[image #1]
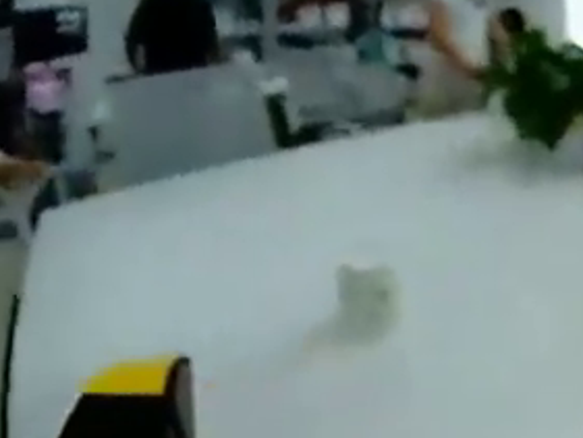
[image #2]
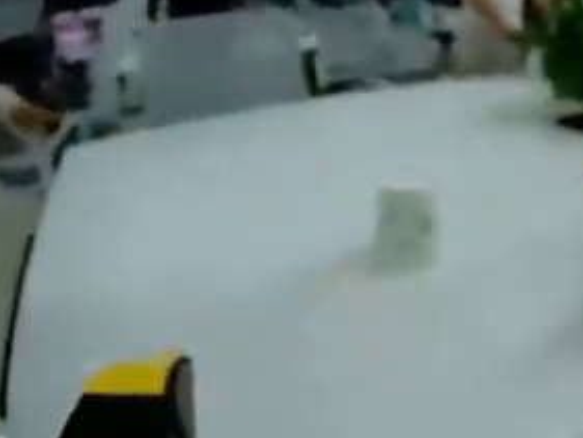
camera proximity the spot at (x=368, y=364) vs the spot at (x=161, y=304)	spot at (x=368, y=364)
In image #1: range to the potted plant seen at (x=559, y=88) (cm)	69.2
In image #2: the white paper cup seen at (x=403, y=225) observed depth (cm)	40.7
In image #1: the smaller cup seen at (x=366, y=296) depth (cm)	42.3
